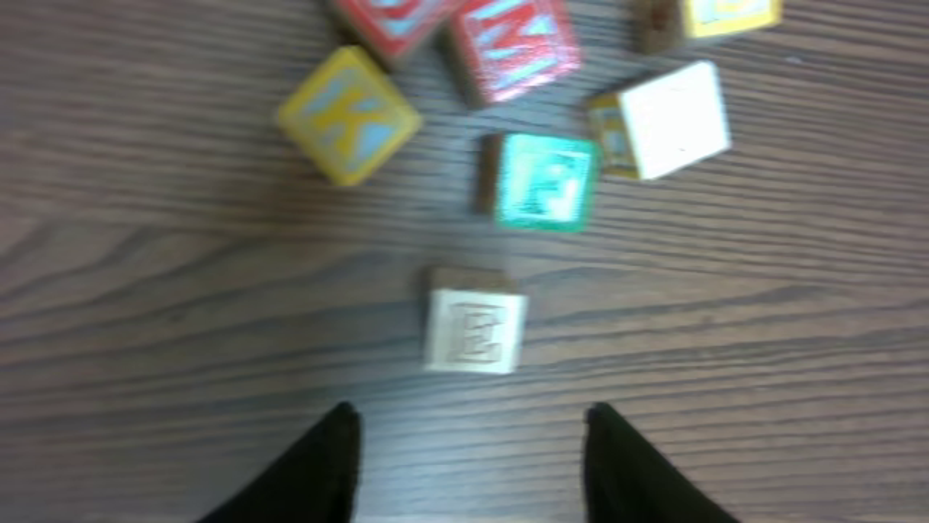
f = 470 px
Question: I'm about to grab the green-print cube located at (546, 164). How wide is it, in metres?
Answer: 0.032

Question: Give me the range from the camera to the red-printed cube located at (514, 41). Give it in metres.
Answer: 0.136

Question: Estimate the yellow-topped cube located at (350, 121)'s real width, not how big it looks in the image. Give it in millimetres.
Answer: 32

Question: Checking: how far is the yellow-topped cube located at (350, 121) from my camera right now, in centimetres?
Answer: 13.7

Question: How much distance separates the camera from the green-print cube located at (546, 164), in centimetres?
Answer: 14.7

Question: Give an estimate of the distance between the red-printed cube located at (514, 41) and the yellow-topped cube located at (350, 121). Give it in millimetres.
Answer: 53

